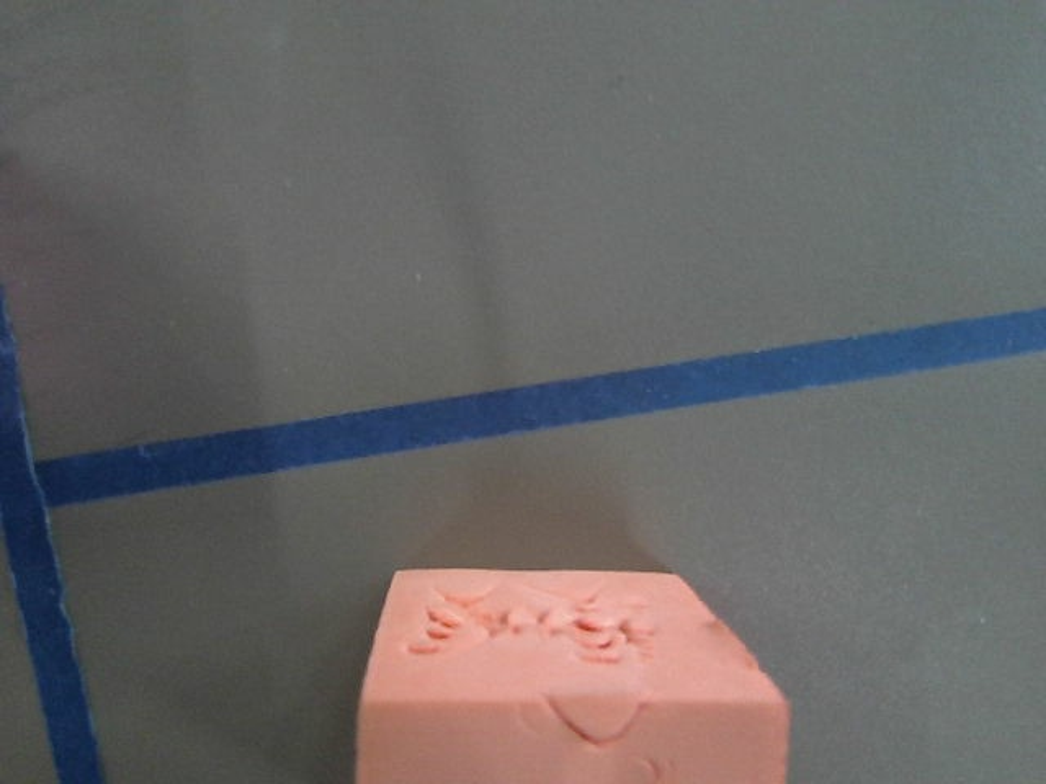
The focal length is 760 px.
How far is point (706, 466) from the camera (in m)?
0.167
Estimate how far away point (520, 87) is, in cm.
15.6
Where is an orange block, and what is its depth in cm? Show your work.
Location: (510, 677)
Edges: (366, 677), (767, 677)
Apparent size = 767 - 366 = 401 px
Actual size ≈ 6.1 cm
Depth = focal length · actual size / apparent size = 760 · 6.1 / 401 = 11.6 cm
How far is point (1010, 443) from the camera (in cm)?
17.4
